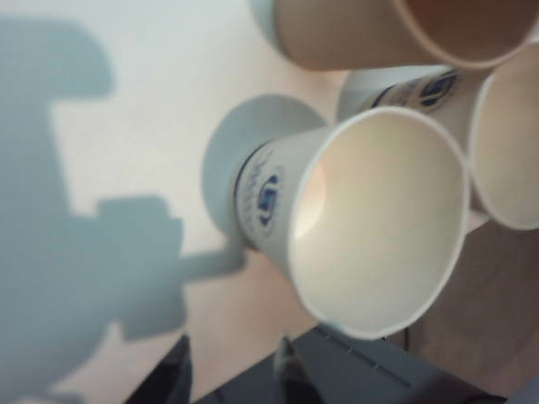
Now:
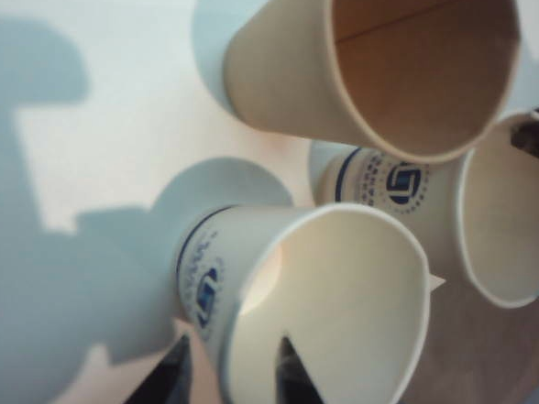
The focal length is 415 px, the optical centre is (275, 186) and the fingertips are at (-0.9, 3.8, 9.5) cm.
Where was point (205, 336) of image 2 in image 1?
[268, 231]
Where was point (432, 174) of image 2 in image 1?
[462, 82]
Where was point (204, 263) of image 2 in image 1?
[263, 175]
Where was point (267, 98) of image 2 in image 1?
[317, 27]
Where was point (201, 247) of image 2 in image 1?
[258, 166]
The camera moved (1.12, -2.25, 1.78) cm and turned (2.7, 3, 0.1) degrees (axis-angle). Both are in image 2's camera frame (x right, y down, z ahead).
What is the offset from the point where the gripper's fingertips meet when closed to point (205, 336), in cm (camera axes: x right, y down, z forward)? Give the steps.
Same point in image 1: (268, 231)
Lens distortion: small
Without the rotation = (268, 231) rotated by (-2.7, -3, -0.1) degrees = (246, 251)
Disparity in y = 251 − 336 = -85 px
Pixels from centre = 251 − 186 = 65 px
Depth = (focal length × move down − pixels from centre × move ahead) ÷ disparity = (415 × (-2.25) − 65 × 1.78) ÷ (-85) = (-933.75 − 115.7) ÷ (-85) = -1049.45 ÷ (-85) = 12.3 cm
Right of the camera = (x − centre x) × depth ÷ focal length = (205 − 275) × 12.3 ÷ 415 = -2.1 cm
Down from the camera = (y − centre y) × depth ÷ focal length = (336 − 186) × 12.3 ÷ 415 = 4.4 cm
Offset = (right, down, depth) − fingertips = (-2.1, 4.4, 12.3) − (-0.9, 3.8, 9.5) = (-1.2, 0.6, 2.8) cm
Is that point where the fingertips would close? no
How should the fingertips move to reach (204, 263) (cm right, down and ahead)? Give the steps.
Same point in image 1: (263, 175)
Lens distortion: small
Without the rotation = (263, 175) rotated by (-2.7, -3, -0.1) degrees = (241, 195)
Disparity in y = 195 − 263 = -68 px
Pixels from centre = 195 − 186 = 9 px
Depth = (focal length × move down − pixels from centre × move ahead) ÷ disparity = (415 × (-2.25) − 9 × 1.78) ÷ (-68) = (-933.75 − 16.02) ÷ (-68) = -949.77 ÷ (-68) = 14.0 cm
Right of the camera = (x − centre x) × depth ÷ focal length = (204 − 275) × 14.0 ÷ 415 = -2.4 cm
Down from the camera = (y − centre y) × depth ÷ focal length = (263 − 186) × 14.0 ÷ 415 = 2.6 cm
Offset = (right, down, depth) − fingertips = (-2.4, 2.6, 14.0) − (-0.9, 3.8, 9.5) = (-1.5, -1.2, 4.5) cm
Is that point where the fingertips would close? no
